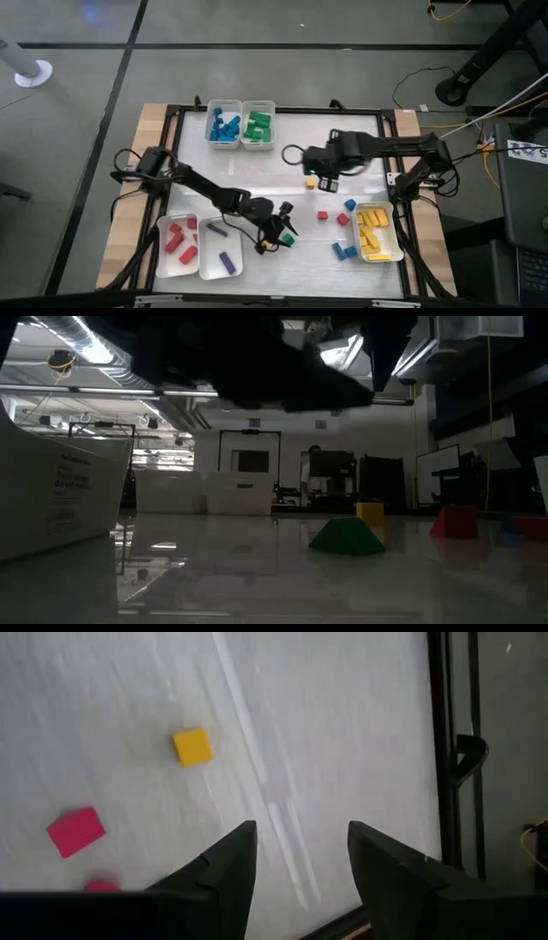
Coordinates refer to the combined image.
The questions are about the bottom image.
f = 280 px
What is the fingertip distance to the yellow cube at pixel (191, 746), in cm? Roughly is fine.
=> Approx. 18cm
